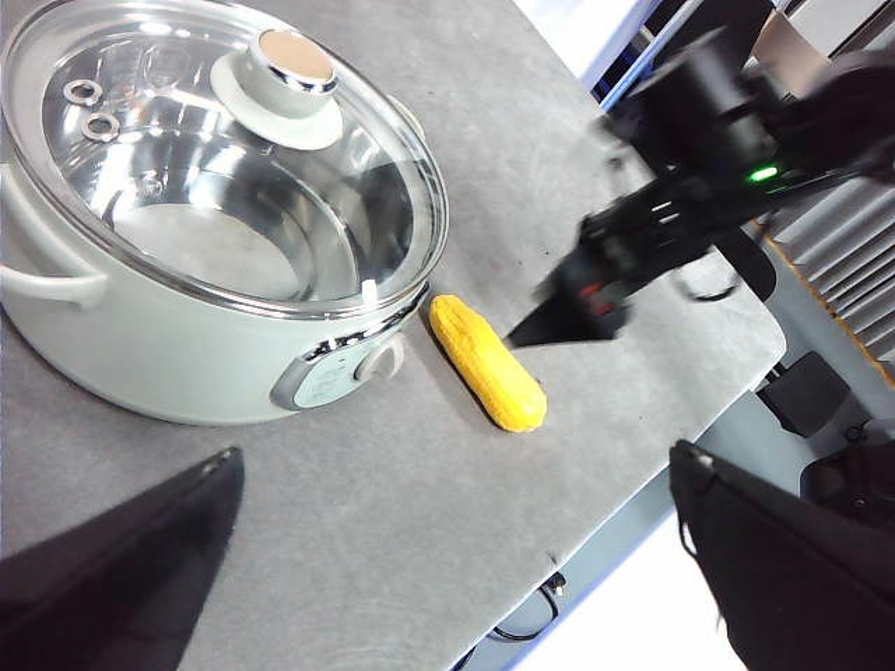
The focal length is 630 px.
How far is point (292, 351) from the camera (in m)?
0.324
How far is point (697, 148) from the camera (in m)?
0.368
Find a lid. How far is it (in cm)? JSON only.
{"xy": [206, 140], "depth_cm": 42.5}
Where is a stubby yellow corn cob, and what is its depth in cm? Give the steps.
Location: (511, 394)
Endpoints: (441, 297), (534, 428)
Size in the image = √((534 - 441)² + (428 - 297)²) = 161 px
Actual size ≈ 13.3 cm
Distance = focal length · actual size / size in the image = 630 · 13.3 / 161 = 52.0 cm
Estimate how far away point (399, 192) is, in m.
0.437
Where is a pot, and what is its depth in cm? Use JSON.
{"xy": [225, 224], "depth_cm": 46.5}
